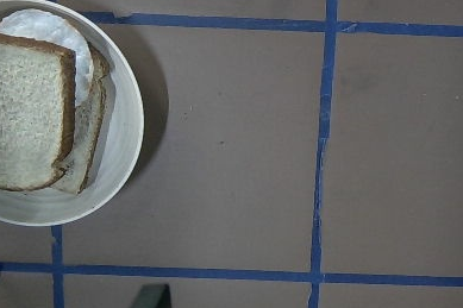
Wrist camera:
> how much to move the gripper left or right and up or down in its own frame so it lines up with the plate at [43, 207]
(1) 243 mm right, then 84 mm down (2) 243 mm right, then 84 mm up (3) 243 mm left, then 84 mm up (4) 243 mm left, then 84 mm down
(4)
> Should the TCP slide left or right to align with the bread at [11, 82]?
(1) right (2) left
(2)
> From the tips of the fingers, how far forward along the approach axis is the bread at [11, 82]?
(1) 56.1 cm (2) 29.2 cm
(2)
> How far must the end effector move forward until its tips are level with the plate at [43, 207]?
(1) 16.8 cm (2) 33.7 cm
(2)
